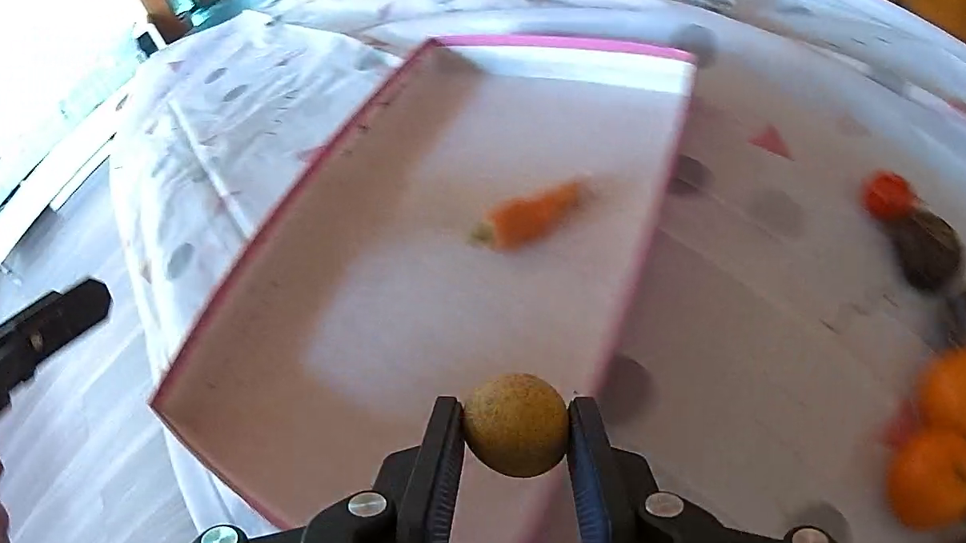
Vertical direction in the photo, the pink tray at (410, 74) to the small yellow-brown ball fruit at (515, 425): down.
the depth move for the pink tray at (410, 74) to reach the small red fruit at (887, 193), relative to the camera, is closer
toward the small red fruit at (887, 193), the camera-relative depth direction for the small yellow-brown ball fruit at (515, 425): farther
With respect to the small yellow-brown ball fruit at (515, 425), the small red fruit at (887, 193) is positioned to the right in the frame.
